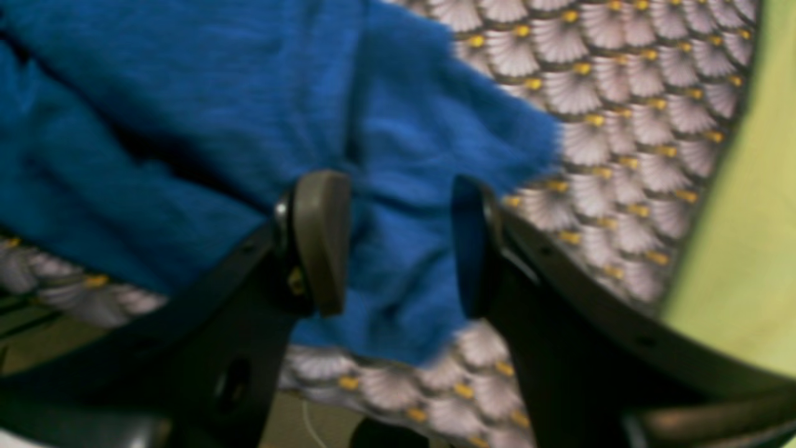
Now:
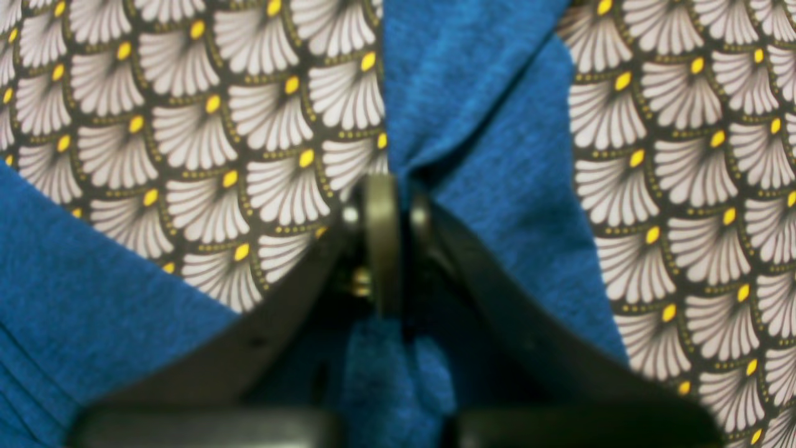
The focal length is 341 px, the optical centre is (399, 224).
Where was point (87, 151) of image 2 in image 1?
out of view
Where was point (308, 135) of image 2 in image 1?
out of view
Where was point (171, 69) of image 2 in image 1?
out of view
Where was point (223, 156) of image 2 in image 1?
out of view
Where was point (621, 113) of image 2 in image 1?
out of view
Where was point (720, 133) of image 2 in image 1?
out of view
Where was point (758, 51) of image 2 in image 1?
out of view
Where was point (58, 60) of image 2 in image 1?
out of view
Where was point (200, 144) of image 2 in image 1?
out of view
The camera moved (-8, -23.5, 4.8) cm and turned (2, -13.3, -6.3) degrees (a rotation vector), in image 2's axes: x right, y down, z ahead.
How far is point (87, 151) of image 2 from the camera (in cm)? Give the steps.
Match in image 1: out of view, so can't triangulate
Depth ≈ 12.1 cm
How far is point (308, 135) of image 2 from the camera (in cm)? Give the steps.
Match in image 1: out of view, so can't triangulate
Depth ≈ 11.8 cm
